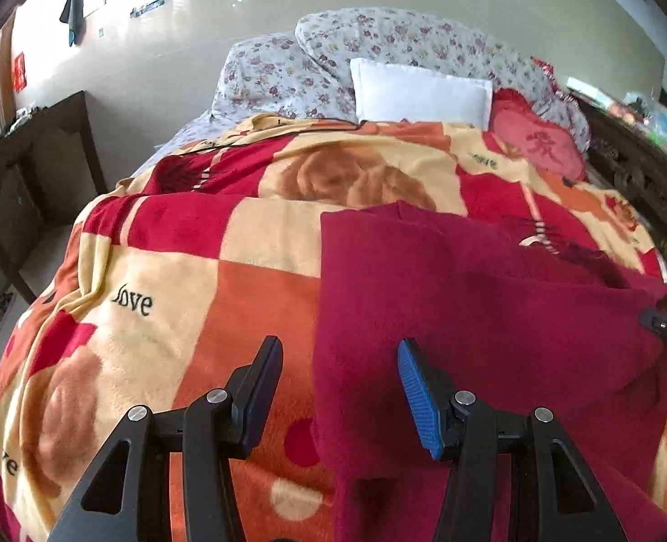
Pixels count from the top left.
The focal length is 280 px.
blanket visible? yes
